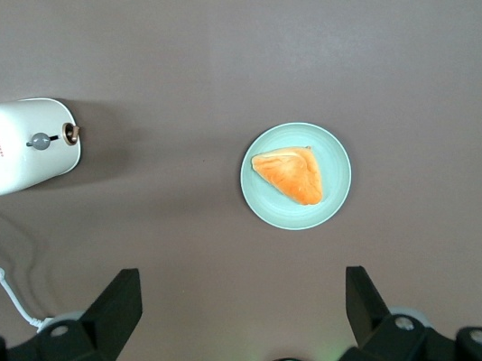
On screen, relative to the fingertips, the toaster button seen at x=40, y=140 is higher.
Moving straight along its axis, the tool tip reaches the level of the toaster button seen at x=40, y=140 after 32.6 centimeters.
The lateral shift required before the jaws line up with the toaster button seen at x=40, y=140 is 30.8 centimeters to the left.
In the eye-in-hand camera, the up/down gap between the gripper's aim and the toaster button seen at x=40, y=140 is 1.8 centimeters up.
